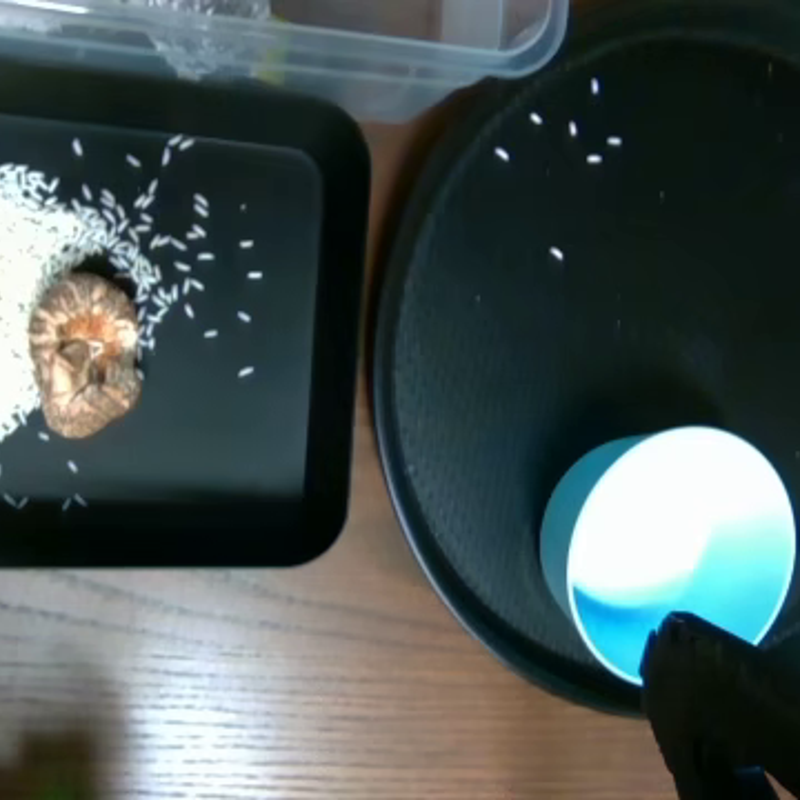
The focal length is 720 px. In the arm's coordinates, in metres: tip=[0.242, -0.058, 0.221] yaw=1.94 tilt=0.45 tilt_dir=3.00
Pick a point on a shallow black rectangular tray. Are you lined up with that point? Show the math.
Shallow black rectangular tray: pixel (216, 485)
Going straight down, the gripper lands at: (184, 442)
Gap right in the picture ~ 0.015 m
Gap up in the picture ~ -0.021 m
Picture right, in the arm's axes = (cos(yaw), sin(yaw)) = (cos(1.94), sin(1.94)) = (-0.361, 0.933)
Picture up, in the arm's axes = (-sin(yaw), cos(yaw)) = (-0.933, -0.361)
Move = gap right * picture right + gap up * picture up = 0.015 * (-0.361, 0.933) + (-0.021) * (-0.933, -0.361) = (0.014, 0.022) m
New position = tip + move = (0.242, -0.058) + (0.014, 0.022) = (0.256, -0.036) m
Length of the move = sqrt(0.014**2 + 0.022**2) = 0.026 m
Lined up (within 0.02 m)? 0.026 >= 0.02, so no
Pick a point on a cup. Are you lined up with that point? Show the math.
Cup: pixel (670, 523)
Going straight down, the gripper lands at: (184, 442)
Gap right in the picture ~ 0.239 m
Gap up in the picture ~ -0.044 m
Picture right, in the arm's axes = (cos(yaw), sin(yaw)) = (cos(1.94), sin(1.94)) = (-0.361, 0.933)
Picture up, in the arm's axes = (-sin(yaw), cos(yaw)) = (-0.933, -0.361)
Move = gap right * picture right + gap up * picture up = 0.239 * (-0.361, 0.933) + (-0.044) * (-0.933, -0.361) = (-0.045, 0.239) m
New position = tip + move = (0.242, -0.058) + (-0.045, 0.239) = (0.197, 0.181) m
Length of the move = sqrt((-0.045)**2 + 0.239**2) = 0.243 m
Lined up (within 0.02 m)? 0.243 >= 0.02, so no
